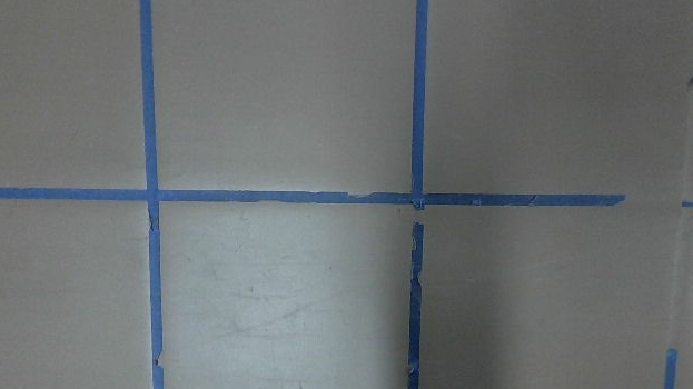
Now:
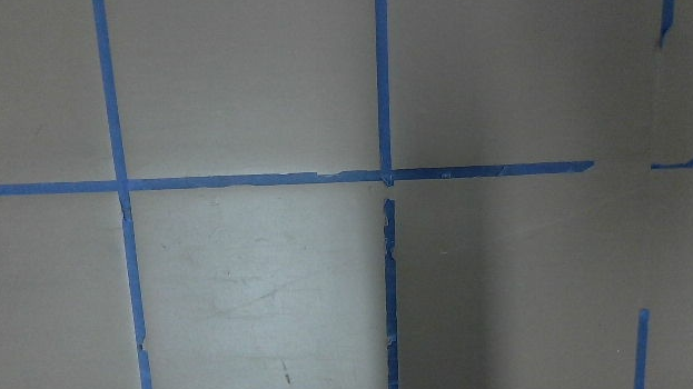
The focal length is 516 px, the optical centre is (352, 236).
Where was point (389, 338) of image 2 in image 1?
[411, 366]
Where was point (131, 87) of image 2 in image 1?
[170, 99]
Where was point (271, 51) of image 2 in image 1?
[310, 72]
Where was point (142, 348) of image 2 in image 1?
[158, 363]
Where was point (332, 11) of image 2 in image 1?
[372, 36]
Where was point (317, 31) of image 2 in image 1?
[356, 55]
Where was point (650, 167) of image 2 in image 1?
[680, 204]
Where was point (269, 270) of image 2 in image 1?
[293, 289]
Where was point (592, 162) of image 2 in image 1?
[622, 196]
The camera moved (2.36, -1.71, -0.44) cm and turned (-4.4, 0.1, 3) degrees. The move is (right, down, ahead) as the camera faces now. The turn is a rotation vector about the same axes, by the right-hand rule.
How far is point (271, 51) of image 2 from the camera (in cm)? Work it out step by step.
Match in image 1: (310, 72)
Lens distortion: small
Without the rotation = (310, 72) rotated by (4.4, -0.1, -3) degrees = (298, 30)
Disparity in x = 298 − 271 = 27 px
Pixels from centre = 298 − 352 = -54 px
Depth = (focal length × move right − pixels from centre × move ahead) / disparity = (516 × 2.36 − (-54) × (-0.44)) / 27 = (1217.76 − 23.76) / 27 = 1194 / 27 = 44.2 cm
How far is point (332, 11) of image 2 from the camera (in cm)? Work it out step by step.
Match in image 1: (372, 36)
Lens distortion: small
Without the rotation = (372, 36) rotated by (4.4, -0.1, -3) degrees = (360, -12)
Disparity in x = 360 − 332 = 28 px
Pixels from centre = 360 − 352 = 8 px
Depth = (focal length × move right − pixels from centre × move ahead) / disparity = (516 × 2.36 − 8 × (-0.44)) / 28 = (1217.76 − (-3.52)) / 28 = 1221.28 / 28 = 43.6 cm
